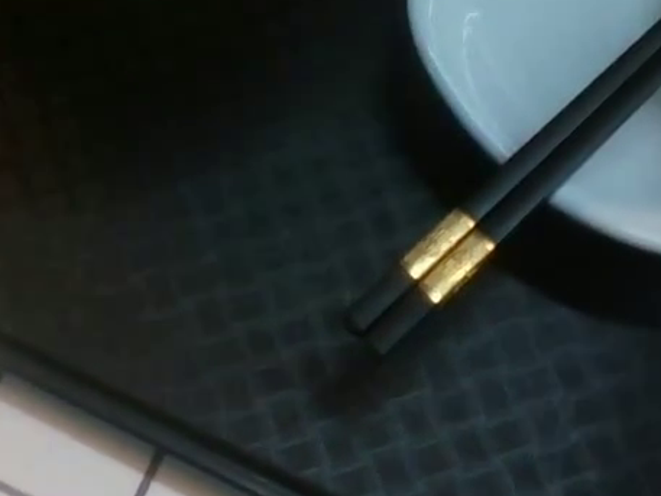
Please compute the straight-line distance between the black chopsticks at (645, 67) and the small white dish at (546, 25). I need it in meters. 0.035m
How far is the small white dish at (546, 25) from where the picture was taken in meters? 0.363m
How far is the surface at (184, 162) located from the surface at (554, 86) in meters? 0.102m
How far is the black chopsticks at (645, 67) from me, looking through this camera in meters? 0.340m
How far off is the surface at (197, 208) from whoever took this picture in meters? 0.357m
How much distance separates the camera from the surface at (320, 204) in meters? 0.358m
Range to the surface at (184, 162) in meters? 0.361m
Camera distance of the surface at (583, 158) in meters? 0.337m
